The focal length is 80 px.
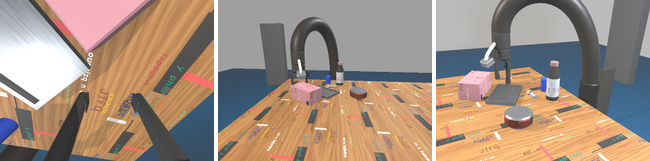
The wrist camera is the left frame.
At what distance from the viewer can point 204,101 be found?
1.249m

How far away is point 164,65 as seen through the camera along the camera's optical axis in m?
0.095

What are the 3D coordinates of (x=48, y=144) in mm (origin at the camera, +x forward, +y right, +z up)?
(172, -133, -144)

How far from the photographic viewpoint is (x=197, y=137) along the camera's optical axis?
1.702 metres

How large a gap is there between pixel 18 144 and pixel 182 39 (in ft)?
1.163

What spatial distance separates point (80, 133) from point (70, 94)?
0.097m

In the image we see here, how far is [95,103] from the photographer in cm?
12.1

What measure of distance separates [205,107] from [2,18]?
88.84 inches

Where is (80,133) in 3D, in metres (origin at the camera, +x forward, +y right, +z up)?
(0.156, -0.056, -0.110)

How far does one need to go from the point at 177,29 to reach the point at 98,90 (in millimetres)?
114

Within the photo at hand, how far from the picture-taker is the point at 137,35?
0.081m

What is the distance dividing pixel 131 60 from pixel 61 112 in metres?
0.138

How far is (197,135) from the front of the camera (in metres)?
1.677

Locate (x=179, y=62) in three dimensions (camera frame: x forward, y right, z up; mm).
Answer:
(93, 90, 22)

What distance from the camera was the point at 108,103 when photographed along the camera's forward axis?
12.2 centimetres

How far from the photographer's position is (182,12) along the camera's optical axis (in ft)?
0.238

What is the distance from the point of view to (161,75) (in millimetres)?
101
